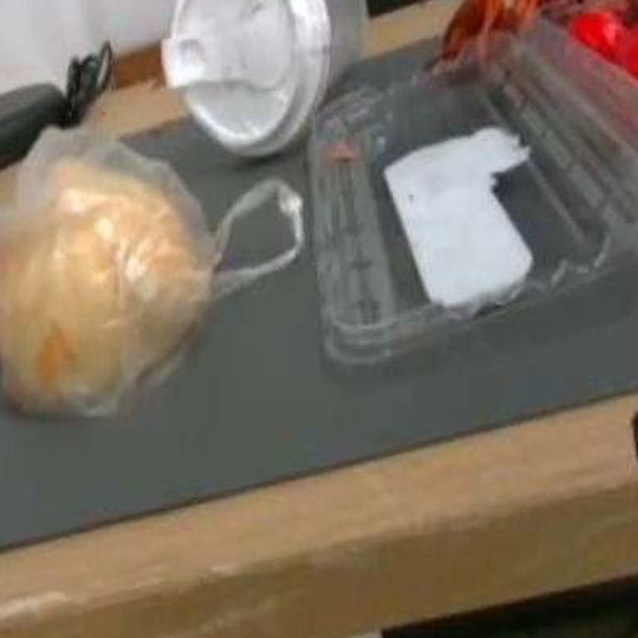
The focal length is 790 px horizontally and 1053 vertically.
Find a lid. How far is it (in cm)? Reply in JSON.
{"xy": [245, 54], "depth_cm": 41.2}
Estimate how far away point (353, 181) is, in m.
0.363
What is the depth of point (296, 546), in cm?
19.6
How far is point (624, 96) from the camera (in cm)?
26.7
